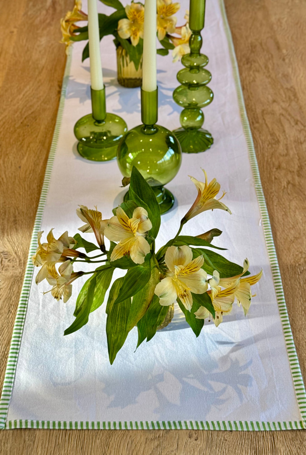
Along the viewing direction, how far away is the flower arrangement at (145, 266)?

93 cm.

If I'm looking through this camera, how far away is the tall green glass candle holder at (150, 152)?

120 cm.

The surface at (253, 119) or the surface at (263, 389), which one's closer?

The surface at (263, 389).

How long would a straight line from the alstroemeria flower at (182, 277) to the tall green glass candle holder at (150, 152) be?

38 cm.

Give me the range from the camera to the alstroemeria flower at (182, 277).

87 cm.

How do the surface at (281, 241) and the surface at (241, 355) compare, which is closer to the camera?

The surface at (241, 355).

